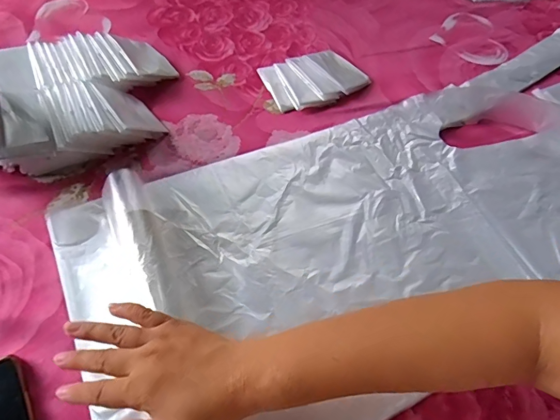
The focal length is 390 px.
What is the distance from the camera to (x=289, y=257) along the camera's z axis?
402mm

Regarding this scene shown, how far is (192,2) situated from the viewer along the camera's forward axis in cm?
62.0

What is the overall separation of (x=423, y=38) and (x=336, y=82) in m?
0.20

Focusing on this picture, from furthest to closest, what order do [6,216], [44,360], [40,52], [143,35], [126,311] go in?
1. [143,35]
2. [40,52]
3. [6,216]
4. [44,360]
5. [126,311]

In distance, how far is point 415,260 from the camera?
0.41m

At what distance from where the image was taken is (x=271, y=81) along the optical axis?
20.72 inches

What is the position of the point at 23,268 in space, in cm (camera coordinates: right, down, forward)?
(-25.4, 5.8, 38.6)

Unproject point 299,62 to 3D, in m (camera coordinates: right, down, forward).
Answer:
(0.027, -0.203, 0.537)

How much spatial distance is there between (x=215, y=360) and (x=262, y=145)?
0.898 ft

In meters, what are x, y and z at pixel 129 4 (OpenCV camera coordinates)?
(-0.232, -0.316, 0.601)

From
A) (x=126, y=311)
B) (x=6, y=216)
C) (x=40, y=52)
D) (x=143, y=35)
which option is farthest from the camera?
(x=143, y=35)

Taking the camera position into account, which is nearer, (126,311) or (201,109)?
(126,311)

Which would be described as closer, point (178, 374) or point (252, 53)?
point (178, 374)

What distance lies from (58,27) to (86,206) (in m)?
0.33

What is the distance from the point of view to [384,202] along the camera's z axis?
17.46 inches

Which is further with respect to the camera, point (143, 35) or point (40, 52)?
point (143, 35)

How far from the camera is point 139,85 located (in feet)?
1.67

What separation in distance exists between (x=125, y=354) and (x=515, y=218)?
422 mm

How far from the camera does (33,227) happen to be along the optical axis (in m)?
0.41

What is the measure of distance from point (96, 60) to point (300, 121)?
0.26 m

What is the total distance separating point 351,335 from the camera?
267 millimetres

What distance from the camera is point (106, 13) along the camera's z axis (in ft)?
1.94

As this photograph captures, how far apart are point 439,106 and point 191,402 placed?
1.485ft
